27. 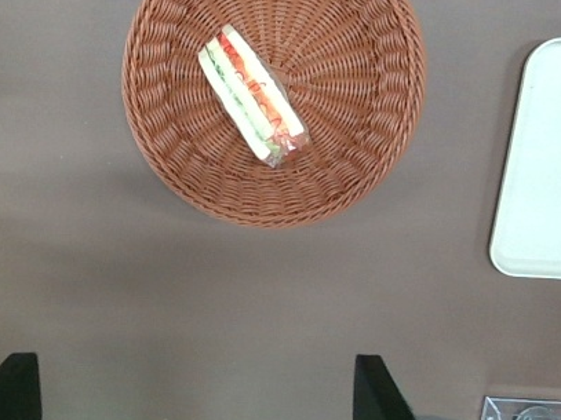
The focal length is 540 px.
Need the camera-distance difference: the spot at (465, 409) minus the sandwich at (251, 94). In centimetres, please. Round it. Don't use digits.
Twenty-two centimetres
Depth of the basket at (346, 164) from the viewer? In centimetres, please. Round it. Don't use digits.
Fifty-seven centimetres
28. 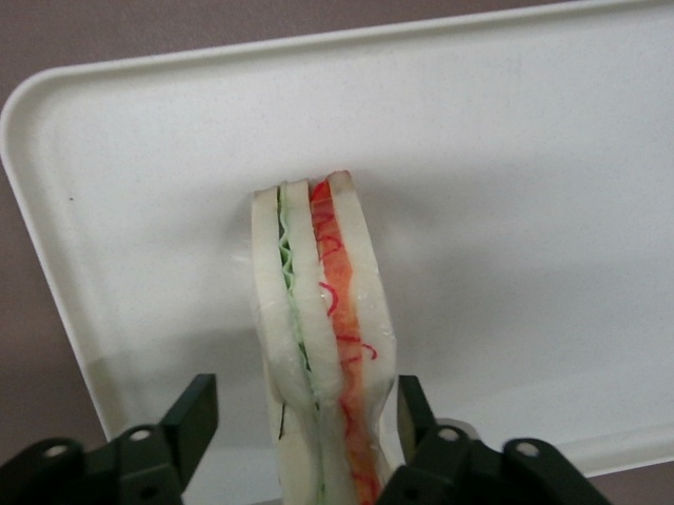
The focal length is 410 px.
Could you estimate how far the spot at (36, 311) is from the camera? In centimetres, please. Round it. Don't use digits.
Twenty centimetres
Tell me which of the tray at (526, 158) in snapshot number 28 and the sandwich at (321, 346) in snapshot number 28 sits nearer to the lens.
The sandwich
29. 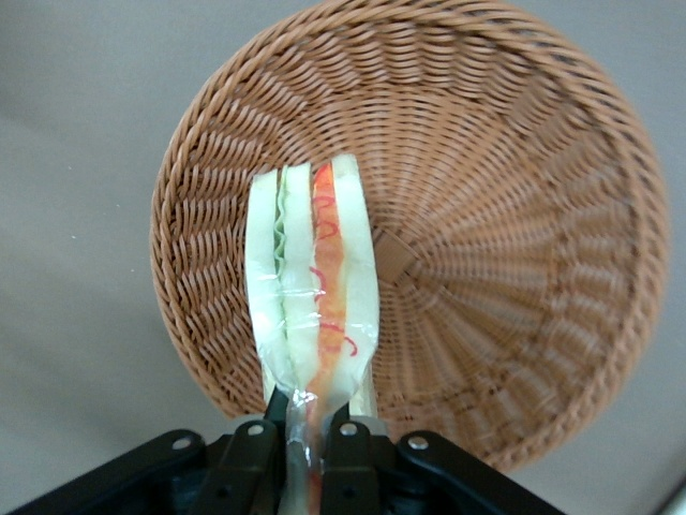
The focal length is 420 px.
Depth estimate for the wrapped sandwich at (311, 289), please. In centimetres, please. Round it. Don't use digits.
Fourteen centimetres
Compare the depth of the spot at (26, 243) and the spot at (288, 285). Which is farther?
The spot at (26, 243)
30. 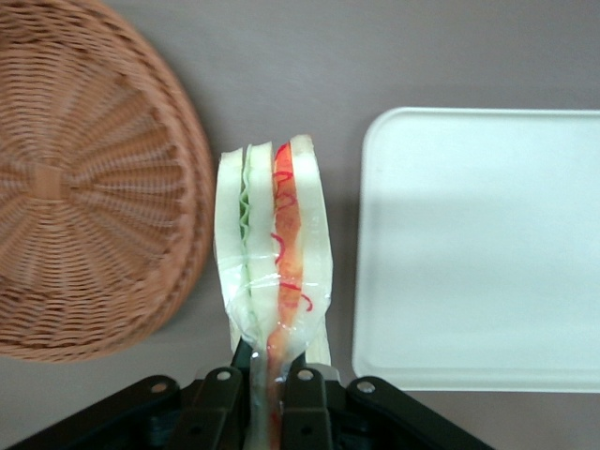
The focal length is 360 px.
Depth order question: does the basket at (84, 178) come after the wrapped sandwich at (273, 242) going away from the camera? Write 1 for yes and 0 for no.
1
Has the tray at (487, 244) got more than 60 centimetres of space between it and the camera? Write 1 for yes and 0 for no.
0
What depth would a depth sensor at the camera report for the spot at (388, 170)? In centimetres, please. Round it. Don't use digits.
Thirty-one centimetres
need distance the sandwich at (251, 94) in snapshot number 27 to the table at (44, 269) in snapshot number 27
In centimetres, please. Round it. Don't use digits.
Thirty-four centimetres
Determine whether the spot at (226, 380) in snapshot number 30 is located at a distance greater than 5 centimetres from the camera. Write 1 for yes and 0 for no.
1
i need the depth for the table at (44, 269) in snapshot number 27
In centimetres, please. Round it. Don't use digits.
Sixty-one centimetres
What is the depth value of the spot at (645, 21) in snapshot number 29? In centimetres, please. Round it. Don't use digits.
Twenty-four centimetres
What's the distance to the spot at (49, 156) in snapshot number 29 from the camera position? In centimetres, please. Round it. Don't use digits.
Thirty-one centimetres
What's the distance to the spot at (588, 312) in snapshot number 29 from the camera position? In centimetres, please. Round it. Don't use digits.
Twenty-five centimetres
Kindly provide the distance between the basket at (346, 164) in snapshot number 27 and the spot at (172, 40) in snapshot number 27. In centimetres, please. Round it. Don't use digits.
Twenty-two centimetres
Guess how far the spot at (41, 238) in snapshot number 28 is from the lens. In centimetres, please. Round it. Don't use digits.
Eighteen centimetres
